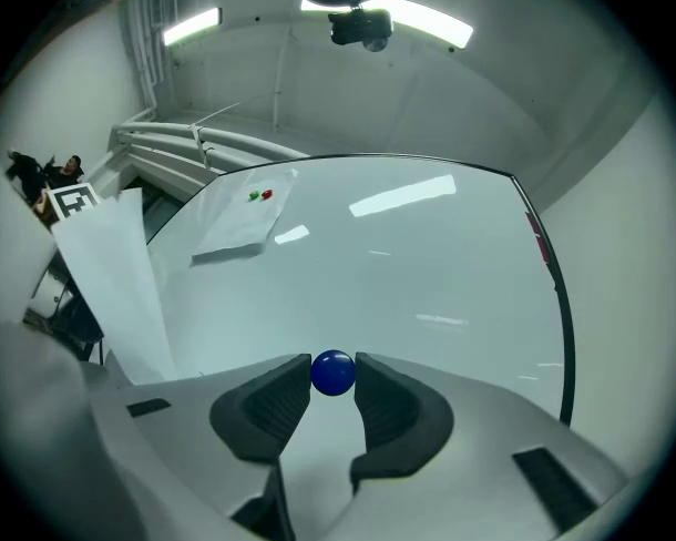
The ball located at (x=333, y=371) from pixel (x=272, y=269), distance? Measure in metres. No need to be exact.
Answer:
~0.17 m
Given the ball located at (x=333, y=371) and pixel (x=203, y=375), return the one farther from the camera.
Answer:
Pixel (x=203, y=375)
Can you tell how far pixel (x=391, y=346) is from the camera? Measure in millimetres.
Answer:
~142 mm
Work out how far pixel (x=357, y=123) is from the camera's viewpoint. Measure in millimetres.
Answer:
~1521 mm
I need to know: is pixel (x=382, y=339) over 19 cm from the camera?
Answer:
No
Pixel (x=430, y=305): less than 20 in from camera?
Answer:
Yes
